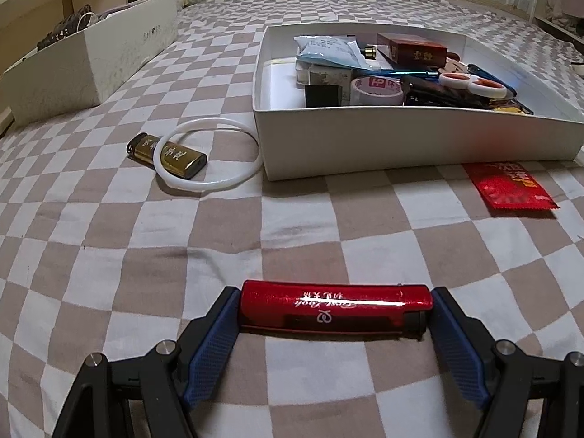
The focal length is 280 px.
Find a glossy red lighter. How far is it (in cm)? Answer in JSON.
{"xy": [334, 310], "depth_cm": 10.2}
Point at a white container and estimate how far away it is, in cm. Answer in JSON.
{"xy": [426, 143], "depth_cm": 16.5}
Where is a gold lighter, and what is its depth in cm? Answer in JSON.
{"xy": [167, 154], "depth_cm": 16.5}
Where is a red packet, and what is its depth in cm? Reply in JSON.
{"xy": [510, 190], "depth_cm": 16.1}
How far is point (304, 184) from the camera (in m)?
0.166
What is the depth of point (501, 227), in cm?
14.6
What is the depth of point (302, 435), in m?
0.075
